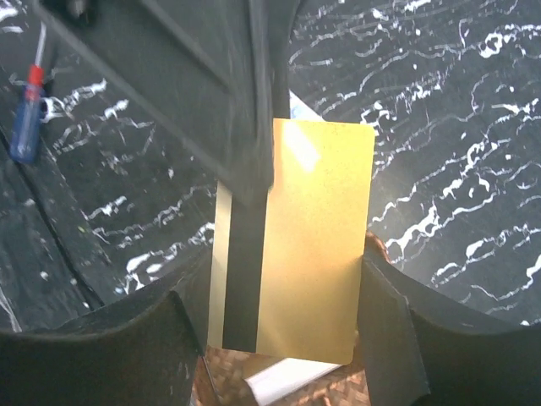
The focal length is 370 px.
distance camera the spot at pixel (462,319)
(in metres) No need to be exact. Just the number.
0.07

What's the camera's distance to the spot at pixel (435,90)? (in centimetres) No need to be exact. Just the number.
43

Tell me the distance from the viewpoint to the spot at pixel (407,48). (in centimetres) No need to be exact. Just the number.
44

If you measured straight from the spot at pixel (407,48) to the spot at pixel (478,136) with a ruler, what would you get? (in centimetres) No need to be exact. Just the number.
14

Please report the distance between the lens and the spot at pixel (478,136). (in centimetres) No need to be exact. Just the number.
42

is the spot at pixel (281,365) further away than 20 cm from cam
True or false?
True

